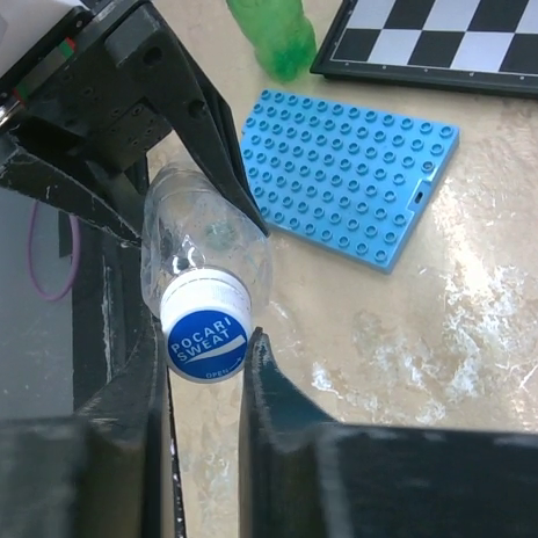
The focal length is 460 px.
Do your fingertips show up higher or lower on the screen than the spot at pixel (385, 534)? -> Higher.
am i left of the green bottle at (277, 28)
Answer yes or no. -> Yes.
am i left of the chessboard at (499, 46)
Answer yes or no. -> Yes.
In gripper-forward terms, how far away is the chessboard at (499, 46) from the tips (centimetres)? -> 28.8cm.
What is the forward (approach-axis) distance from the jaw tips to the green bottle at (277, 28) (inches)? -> 13.9in.
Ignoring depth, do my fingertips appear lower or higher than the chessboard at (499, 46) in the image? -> Lower.
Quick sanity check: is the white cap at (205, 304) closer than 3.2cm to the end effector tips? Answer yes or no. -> Yes.
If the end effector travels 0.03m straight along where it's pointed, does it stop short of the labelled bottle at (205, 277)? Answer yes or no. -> No.
